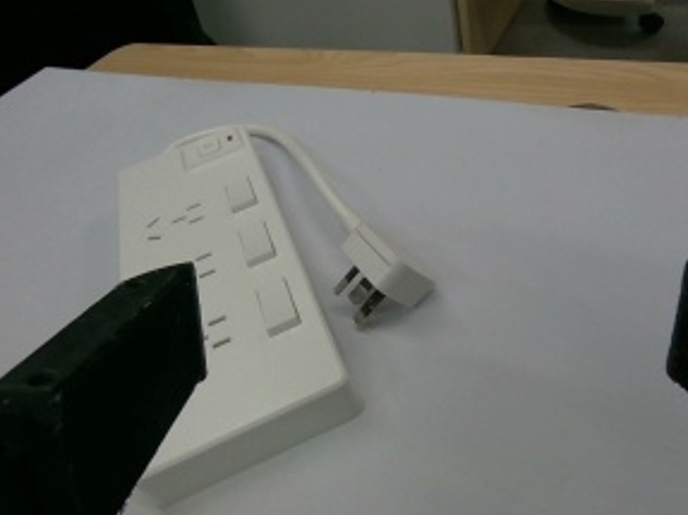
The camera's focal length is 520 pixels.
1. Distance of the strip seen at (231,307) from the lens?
0.232 m.
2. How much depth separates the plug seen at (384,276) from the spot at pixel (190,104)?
0.222 m.
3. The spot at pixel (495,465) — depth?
0.181 m.
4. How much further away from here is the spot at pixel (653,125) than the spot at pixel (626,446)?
0.106 m.
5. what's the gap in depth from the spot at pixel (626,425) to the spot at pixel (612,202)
0.071 m.
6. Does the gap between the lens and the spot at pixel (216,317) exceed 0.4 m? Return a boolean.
False
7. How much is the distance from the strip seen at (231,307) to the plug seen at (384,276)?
0.070 m.
